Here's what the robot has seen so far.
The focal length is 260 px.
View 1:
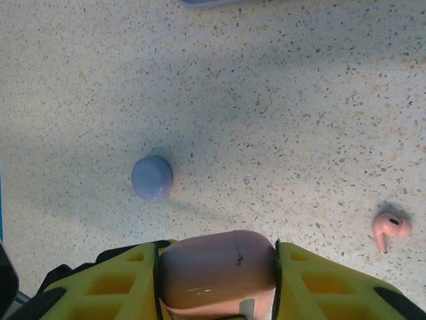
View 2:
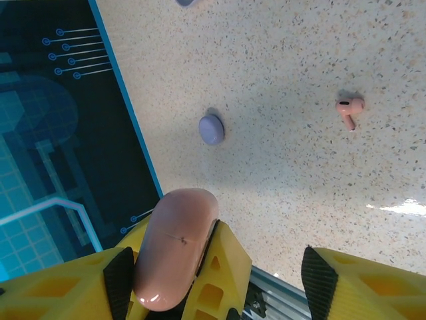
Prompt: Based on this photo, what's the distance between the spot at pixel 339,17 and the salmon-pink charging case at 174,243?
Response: Approx. 0.235 metres

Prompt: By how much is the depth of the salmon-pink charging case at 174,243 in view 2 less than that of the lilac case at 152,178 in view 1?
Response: 0.189 metres

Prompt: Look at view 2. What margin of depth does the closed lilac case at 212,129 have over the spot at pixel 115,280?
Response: Approx. 0.320 metres

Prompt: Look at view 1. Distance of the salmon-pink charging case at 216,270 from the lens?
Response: Approx. 0.077 metres

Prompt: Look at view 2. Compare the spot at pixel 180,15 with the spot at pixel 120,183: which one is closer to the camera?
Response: The spot at pixel 180,15

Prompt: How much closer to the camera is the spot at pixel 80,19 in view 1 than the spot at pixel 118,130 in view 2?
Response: 0.424 metres

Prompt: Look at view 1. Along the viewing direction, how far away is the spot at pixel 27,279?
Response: Approx. 0.450 metres

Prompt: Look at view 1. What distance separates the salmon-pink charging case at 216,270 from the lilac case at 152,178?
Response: Approx. 0.208 metres

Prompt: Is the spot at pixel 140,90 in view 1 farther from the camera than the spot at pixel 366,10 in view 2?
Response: Yep

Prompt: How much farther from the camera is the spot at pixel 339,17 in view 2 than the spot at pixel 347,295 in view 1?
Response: 0.162 metres

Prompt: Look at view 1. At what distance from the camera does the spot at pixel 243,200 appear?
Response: Approx. 0.250 metres

